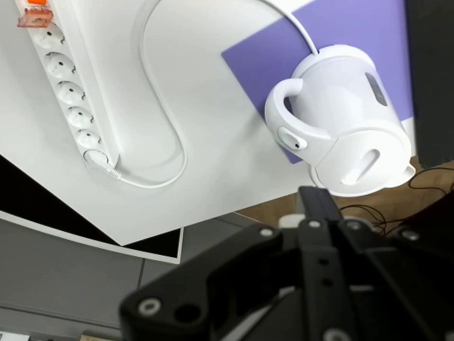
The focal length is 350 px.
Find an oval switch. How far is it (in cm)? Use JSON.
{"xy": [292, 138], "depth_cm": 40.0}
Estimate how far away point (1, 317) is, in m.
1.038
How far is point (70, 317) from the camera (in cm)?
112.9
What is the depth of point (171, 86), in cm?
53.2
